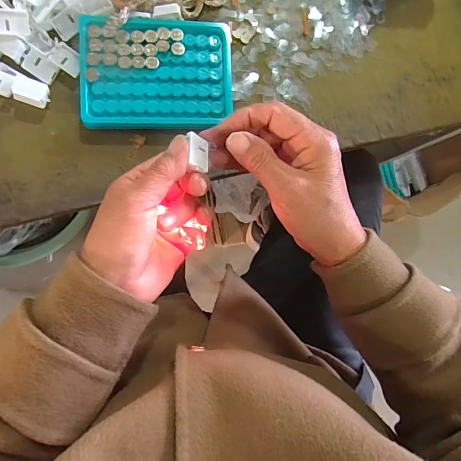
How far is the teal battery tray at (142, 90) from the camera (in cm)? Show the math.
Endpoints: (79, 72), (231, 72)
Real size ≈ 13.6 cm
Apparent size = 231 − 79 = 152 px
Focal length ≈ 350 px
Distance from the camera = focal length × real size ÷ apparent size = 350 × 13.6 ÷ 152 = 31.3 cm
